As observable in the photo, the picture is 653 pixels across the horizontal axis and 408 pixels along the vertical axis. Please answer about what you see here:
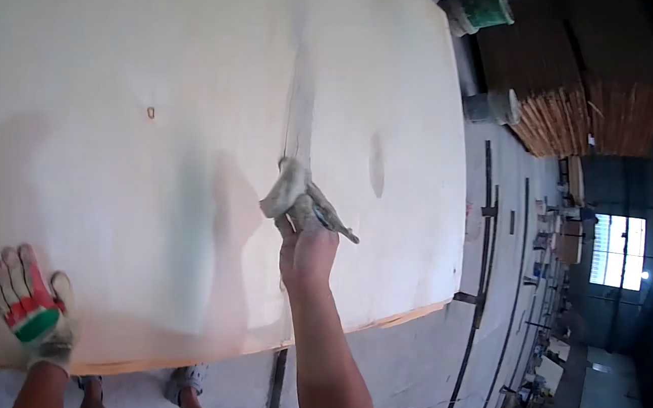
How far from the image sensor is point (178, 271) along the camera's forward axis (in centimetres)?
46.9

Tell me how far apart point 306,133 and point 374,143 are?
0.718ft

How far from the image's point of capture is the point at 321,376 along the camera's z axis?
0.350 m

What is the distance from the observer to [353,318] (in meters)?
0.735

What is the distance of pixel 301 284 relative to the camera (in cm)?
39.8

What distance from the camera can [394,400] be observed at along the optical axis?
1861 millimetres

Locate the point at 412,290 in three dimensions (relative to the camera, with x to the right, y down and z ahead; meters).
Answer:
(0.265, 0.251, 0.886)

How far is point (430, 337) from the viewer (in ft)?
7.008

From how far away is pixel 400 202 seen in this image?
2.776ft

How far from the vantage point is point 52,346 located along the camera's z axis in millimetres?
280

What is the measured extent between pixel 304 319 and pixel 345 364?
84 millimetres

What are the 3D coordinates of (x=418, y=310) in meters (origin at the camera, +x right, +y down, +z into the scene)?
(0.300, 0.323, 0.908)

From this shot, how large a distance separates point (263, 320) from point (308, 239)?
26.1 centimetres

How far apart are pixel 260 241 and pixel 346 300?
0.937ft

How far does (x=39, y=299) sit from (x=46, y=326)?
1.70 inches

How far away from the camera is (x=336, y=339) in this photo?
38.1 cm

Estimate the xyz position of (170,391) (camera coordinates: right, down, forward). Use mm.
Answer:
(-596, 739, 939)

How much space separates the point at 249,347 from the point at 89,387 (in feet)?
2.346
